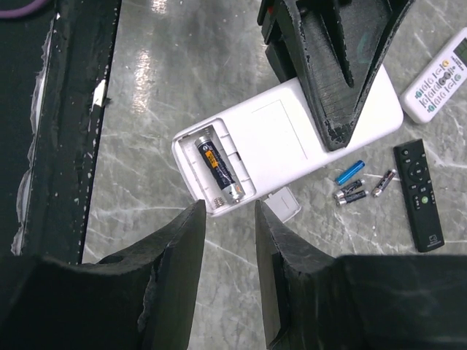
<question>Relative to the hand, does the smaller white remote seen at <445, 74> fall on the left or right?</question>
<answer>Right</answer>
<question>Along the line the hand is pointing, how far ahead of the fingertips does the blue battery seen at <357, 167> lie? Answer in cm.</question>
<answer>Around 16.1 centimetres</answer>
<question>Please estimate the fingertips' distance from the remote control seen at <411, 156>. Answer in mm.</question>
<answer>Around 324 millimetres</answer>
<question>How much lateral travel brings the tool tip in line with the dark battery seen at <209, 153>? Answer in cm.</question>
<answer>Left 1.2 centimetres</answer>
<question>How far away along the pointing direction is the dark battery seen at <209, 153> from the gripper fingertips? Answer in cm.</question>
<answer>Around 3.2 centimetres</answer>
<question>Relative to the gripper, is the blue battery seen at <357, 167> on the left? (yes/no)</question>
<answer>No</answer>
